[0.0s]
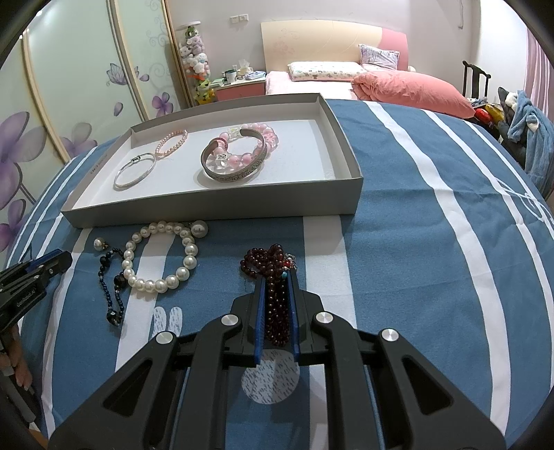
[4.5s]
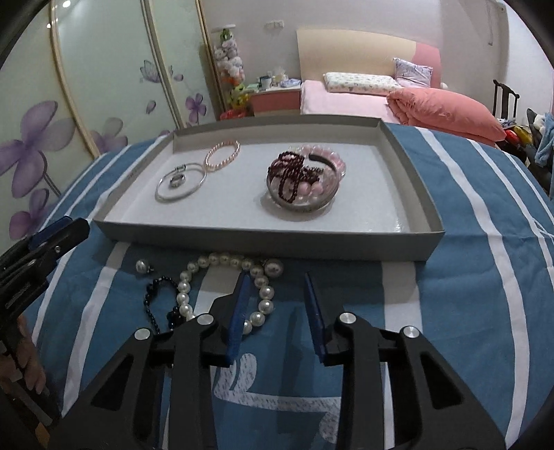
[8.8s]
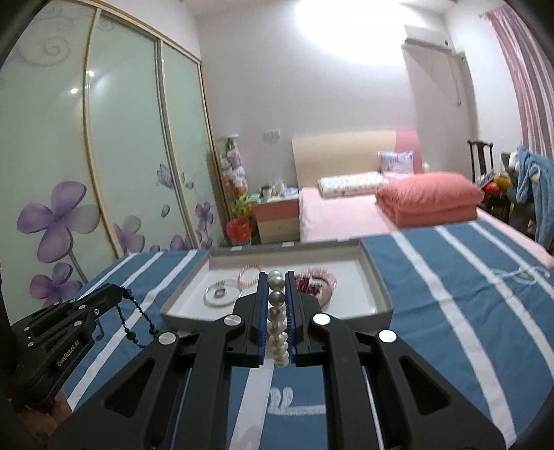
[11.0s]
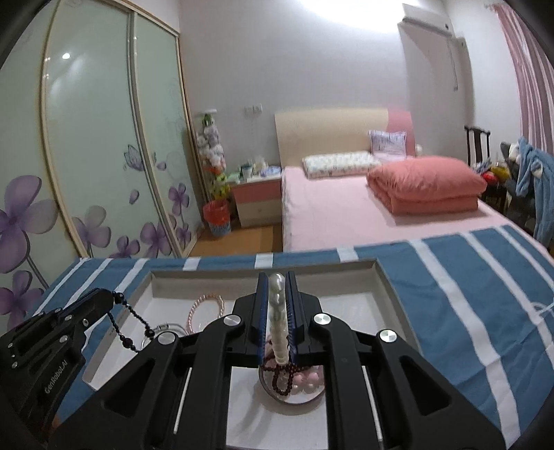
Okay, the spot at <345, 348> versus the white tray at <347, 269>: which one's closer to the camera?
The spot at <345, 348>

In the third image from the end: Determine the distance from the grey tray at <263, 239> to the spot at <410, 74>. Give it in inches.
87.0 in

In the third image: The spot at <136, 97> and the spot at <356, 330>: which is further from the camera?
The spot at <136, 97>

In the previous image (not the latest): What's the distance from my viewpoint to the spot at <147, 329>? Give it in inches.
10.8 in

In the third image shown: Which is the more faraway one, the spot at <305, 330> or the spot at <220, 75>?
The spot at <220, 75>

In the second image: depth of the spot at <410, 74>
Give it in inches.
51.5 in

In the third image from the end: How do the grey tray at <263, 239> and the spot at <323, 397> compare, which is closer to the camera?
The spot at <323, 397>

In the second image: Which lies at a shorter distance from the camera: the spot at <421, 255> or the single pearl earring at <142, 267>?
The spot at <421, 255>

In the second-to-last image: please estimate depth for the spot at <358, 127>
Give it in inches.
79.6 in

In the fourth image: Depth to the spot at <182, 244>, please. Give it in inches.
66.3 in

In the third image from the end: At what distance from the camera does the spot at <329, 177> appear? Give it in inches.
7.4 in

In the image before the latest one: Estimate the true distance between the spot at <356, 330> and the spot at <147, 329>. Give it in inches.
12.5 in

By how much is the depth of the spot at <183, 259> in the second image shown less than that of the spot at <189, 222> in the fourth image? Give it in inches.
66.9 in

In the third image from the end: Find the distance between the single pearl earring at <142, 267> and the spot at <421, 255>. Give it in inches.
8.7 in

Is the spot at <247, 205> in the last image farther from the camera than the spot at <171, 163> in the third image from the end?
Yep

